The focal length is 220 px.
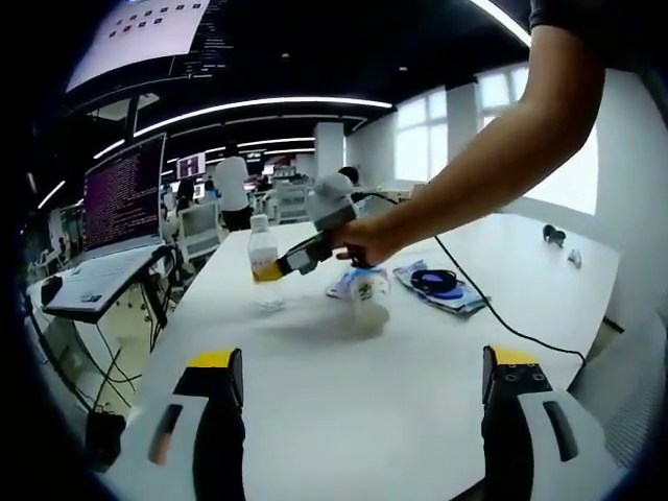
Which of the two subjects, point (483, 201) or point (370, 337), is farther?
point (370, 337)

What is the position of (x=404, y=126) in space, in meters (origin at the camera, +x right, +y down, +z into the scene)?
(1.034, -2.784, 4.069)

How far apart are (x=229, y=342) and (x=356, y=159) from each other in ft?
23.12

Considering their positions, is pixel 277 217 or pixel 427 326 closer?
pixel 427 326

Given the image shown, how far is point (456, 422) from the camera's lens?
0.17m

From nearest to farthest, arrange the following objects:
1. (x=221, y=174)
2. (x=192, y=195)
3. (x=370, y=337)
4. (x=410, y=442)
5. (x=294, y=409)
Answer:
1. (x=410, y=442)
2. (x=294, y=409)
3. (x=370, y=337)
4. (x=192, y=195)
5. (x=221, y=174)

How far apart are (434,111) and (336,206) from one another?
158.33 inches

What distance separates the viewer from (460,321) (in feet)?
1.15

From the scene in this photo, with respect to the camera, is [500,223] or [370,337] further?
[500,223]

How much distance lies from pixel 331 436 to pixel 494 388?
186 millimetres

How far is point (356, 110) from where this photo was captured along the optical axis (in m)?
4.86

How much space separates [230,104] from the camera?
115.07 inches

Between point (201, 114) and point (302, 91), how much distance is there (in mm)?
2337

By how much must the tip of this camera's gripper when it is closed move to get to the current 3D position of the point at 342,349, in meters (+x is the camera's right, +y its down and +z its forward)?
(-0.017, 0.085, 0.181)

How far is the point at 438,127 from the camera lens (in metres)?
3.14

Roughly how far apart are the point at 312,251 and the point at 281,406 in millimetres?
213

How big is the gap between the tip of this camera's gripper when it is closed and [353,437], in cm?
14.3

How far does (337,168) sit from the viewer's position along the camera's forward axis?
5.83m

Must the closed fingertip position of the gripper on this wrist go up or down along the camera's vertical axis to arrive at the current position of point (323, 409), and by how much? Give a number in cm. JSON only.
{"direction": "down", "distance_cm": 12.2}

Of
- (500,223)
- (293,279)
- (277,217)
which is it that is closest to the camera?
(293,279)

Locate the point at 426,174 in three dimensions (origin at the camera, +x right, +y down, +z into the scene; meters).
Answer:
(1.302, -1.522, 3.761)

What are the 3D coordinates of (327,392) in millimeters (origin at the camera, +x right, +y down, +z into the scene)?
(-35, 164, 230)

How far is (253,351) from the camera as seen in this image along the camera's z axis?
28.8 cm

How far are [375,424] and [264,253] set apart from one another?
30.6cm

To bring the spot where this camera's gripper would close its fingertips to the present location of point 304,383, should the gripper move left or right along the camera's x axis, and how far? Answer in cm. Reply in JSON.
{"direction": "left", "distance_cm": 6.3}

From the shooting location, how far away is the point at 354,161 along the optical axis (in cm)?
668.7

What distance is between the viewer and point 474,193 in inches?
8.77
